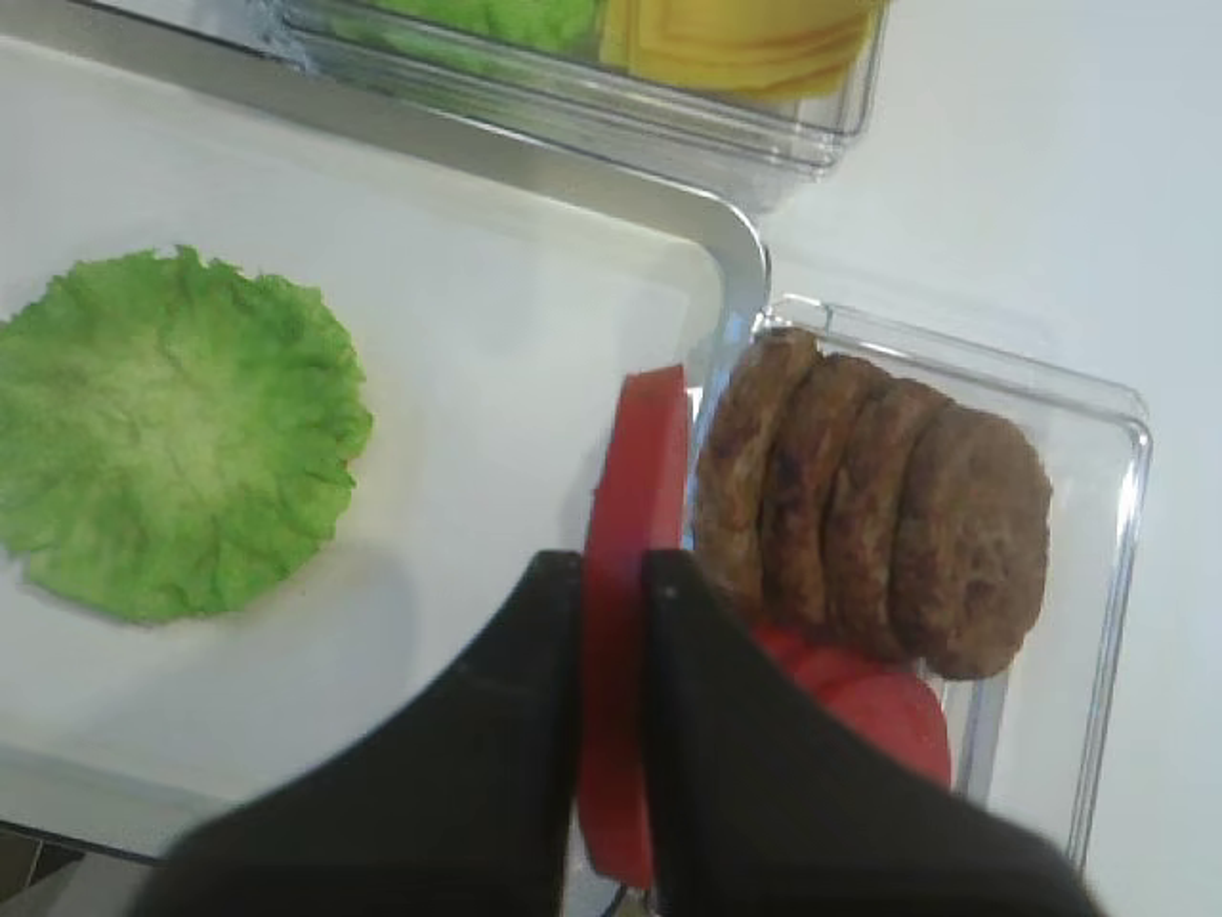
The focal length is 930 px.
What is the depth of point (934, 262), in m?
0.365
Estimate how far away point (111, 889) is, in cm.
29.2
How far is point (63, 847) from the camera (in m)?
0.287
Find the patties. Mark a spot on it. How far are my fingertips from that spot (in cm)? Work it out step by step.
Where the fingertips would meet: at (612, 620), depth ≈ 12.2 cm
Patties: at (869, 518), depth ≈ 27.8 cm
Ahead = object depth − fingertip depth = 27.8 − 12.2 = 15.6 cm
Right of the fingertips ≈ 7.6 cm
Down from the fingertips ≈ 0.1 cm
Straight-line distance = √(ahead² + right² + down²) = √(15.6² + 7.6² + 0.1²) = 17.4 cm
